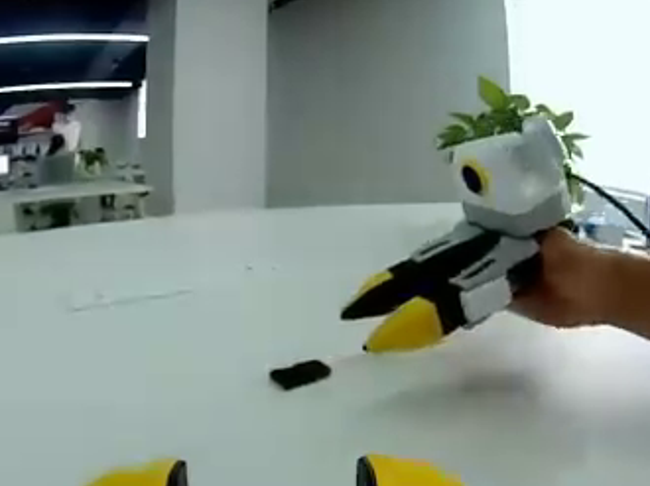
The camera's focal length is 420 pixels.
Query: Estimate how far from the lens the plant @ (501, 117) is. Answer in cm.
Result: Close to 83.3 cm.
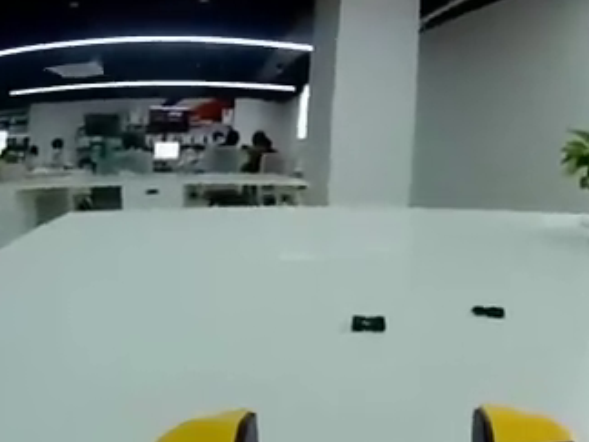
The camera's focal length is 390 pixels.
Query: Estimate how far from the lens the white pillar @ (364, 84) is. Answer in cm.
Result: Close to 263.2 cm.
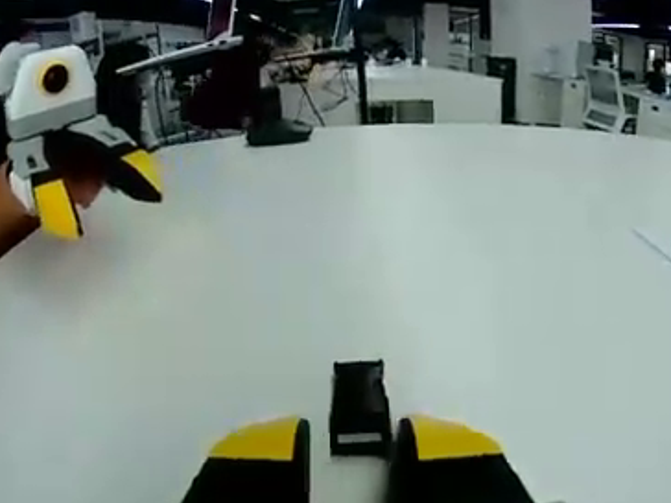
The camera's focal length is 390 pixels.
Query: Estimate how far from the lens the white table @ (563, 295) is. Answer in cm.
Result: Close to 18.4 cm.
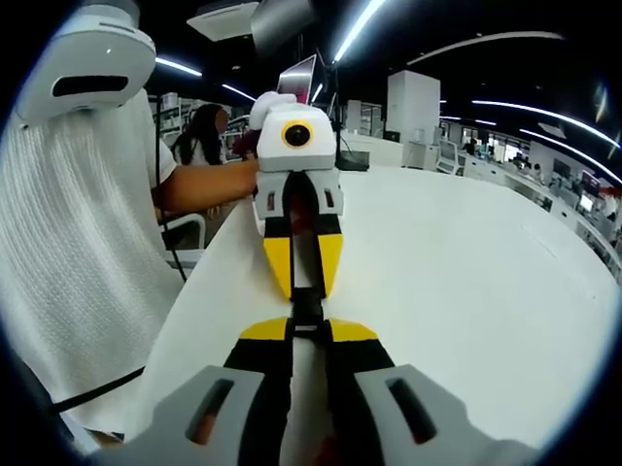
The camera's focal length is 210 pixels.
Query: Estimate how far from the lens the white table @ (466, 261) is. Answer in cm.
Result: Close to 18.6 cm.
